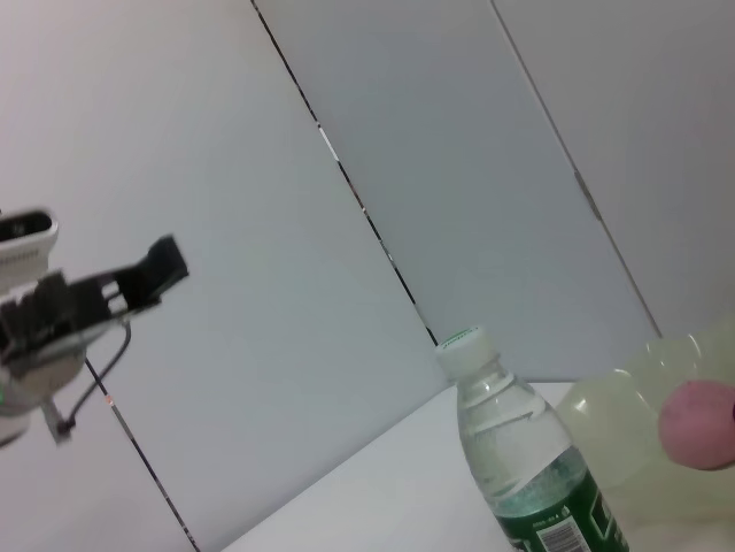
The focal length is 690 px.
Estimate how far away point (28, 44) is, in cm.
82.9
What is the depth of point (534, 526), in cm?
37.3
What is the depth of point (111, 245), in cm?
83.9
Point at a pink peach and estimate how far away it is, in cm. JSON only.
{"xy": [698, 423], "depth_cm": 46.6}
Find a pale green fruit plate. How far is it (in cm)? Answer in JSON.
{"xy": [609, 426], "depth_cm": 55.3}
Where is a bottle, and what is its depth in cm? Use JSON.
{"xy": [524, 472], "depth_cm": 37.1}
